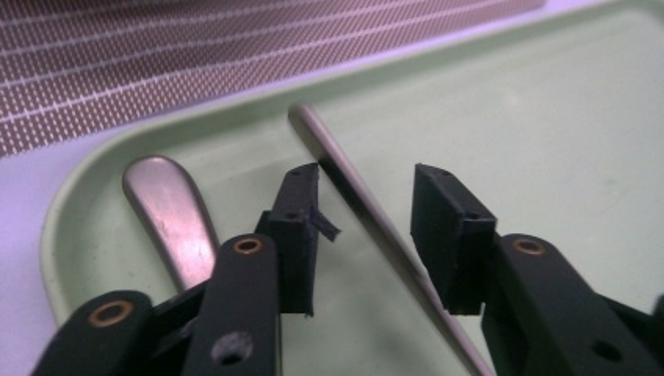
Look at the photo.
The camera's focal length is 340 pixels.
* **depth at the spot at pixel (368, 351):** 10 cm.
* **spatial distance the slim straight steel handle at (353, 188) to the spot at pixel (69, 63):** 11 cm.
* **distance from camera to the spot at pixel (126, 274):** 9 cm.
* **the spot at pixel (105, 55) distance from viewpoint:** 12 cm.
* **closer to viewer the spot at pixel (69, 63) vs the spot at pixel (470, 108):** The spot at pixel (69, 63).
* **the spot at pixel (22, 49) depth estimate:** 11 cm.
